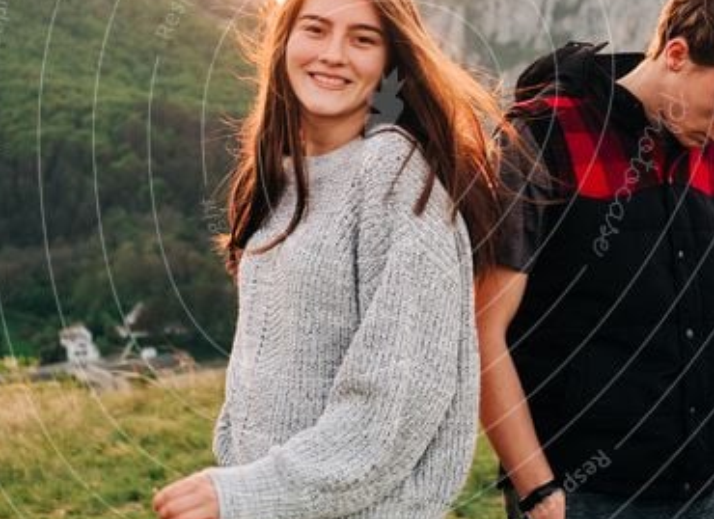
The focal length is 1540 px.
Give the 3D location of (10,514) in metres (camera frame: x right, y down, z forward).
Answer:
(-1.94, 1.43, 8.77)

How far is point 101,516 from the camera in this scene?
28.8ft

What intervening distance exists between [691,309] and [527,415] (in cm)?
47

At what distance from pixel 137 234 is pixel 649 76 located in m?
15.8

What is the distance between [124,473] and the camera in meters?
9.76

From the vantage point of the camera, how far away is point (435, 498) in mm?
3110

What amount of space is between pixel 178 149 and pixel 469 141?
1590 cm

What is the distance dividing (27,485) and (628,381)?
661cm

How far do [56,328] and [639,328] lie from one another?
13226 mm

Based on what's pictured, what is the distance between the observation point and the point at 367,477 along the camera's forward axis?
117 inches

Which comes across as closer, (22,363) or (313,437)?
(313,437)

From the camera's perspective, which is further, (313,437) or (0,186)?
(0,186)

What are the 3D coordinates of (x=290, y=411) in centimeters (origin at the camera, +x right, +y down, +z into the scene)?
(-13, 30, 311)

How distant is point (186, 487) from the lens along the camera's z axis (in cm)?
294

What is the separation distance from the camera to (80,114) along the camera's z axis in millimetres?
19282

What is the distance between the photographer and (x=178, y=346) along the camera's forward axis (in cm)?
1708

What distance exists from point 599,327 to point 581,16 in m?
24.4

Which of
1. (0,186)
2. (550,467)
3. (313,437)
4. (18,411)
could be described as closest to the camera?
(313,437)

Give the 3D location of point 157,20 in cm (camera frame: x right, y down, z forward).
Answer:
(-239, -286, 1833)

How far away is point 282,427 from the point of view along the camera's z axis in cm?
313

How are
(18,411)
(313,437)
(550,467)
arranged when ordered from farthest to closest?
(18,411)
(550,467)
(313,437)

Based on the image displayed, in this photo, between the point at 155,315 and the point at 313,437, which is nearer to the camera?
the point at 313,437

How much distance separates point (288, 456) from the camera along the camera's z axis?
298 centimetres
